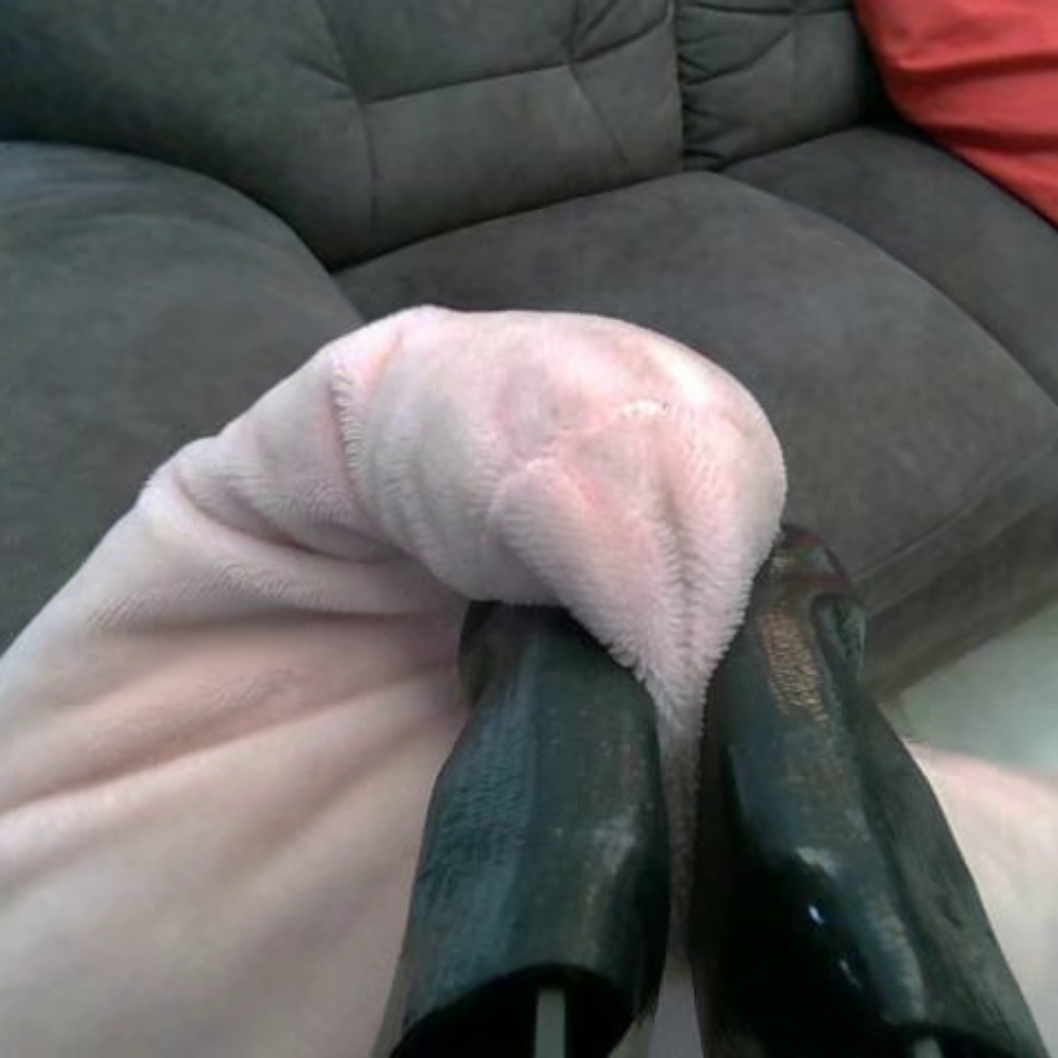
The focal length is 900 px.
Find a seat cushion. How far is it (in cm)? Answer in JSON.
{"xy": [922, 441], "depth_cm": 65.0}
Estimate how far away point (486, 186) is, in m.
0.85
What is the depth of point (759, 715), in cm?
6.0
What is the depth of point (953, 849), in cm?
6.0
